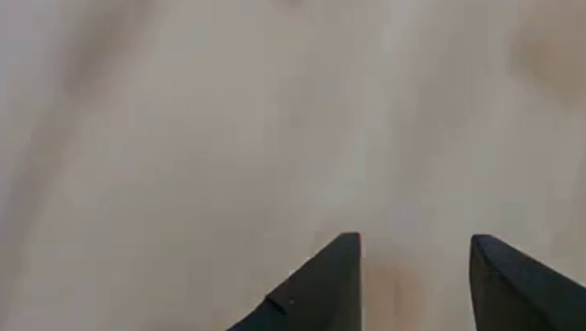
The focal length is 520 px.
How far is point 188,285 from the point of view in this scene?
194 millimetres

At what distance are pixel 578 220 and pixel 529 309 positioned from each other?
0.150 meters

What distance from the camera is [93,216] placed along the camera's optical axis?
0.197 metres

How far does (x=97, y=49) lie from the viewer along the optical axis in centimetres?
20.7

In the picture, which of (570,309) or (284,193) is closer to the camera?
(570,309)

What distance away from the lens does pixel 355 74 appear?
0.206 m

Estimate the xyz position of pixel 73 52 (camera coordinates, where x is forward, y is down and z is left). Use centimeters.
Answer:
(20.7, -4.2, 8.1)

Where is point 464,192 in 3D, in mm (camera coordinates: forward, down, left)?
(199, 11, -68)

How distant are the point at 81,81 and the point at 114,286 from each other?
76 mm

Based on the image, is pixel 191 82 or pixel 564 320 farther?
pixel 191 82

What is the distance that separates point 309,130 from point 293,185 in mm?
22

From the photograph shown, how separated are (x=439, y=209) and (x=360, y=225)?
0.104 ft

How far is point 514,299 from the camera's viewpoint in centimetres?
7.6

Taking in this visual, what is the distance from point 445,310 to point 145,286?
11.0 centimetres

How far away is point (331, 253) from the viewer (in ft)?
0.310

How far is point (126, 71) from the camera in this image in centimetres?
20.6

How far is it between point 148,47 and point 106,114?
30 millimetres

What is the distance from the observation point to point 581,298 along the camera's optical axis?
70 millimetres

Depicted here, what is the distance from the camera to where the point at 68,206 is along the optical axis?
198mm

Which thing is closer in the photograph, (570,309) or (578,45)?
(570,309)

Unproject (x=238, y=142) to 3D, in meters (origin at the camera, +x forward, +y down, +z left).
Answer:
(0.202, -0.009, 0.020)
